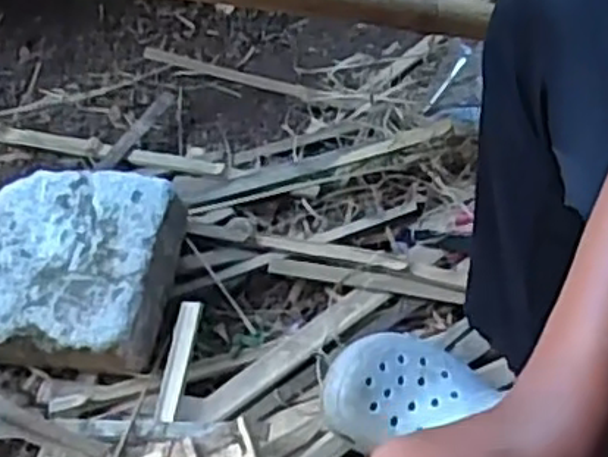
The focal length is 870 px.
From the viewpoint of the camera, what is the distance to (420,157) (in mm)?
1007

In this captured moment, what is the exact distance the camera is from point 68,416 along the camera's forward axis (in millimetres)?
905

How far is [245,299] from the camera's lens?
99.5cm

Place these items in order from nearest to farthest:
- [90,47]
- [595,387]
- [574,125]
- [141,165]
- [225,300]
[595,387] → [574,125] → [225,300] → [141,165] → [90,47]

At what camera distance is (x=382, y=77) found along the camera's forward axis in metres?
1.148

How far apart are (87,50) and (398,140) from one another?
1.651 feet

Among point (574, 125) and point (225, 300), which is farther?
point (225, 300)

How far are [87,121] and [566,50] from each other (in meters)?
0.814

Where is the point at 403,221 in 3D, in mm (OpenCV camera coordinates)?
(115, -9, 1003)

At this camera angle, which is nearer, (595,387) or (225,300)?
(595,387)

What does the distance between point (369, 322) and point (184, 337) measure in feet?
0.618

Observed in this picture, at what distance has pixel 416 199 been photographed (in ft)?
3.311

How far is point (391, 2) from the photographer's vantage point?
87.9cm

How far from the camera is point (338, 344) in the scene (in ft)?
3.000

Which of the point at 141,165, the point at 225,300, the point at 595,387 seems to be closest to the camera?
the point at 595,387

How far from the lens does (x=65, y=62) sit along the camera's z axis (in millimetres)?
1250

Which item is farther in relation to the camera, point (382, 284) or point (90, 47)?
point (90, 47)

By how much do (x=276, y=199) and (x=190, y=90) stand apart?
260mm

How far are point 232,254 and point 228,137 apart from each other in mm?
201

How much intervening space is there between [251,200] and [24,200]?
9.83 inches

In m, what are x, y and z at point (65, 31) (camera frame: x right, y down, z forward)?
(-0.343, -0.288, 1.282)

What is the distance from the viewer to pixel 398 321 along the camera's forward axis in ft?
3.043

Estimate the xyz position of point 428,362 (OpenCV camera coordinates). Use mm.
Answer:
(115, 120, 808)
